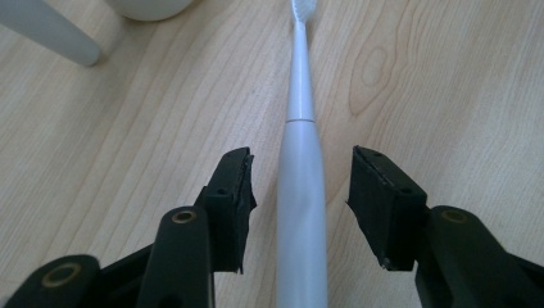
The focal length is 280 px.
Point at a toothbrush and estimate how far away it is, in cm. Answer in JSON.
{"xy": [300, 270], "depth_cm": 12.7}
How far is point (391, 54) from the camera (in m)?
0.16
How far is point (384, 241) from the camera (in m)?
0.08
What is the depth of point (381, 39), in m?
0.17
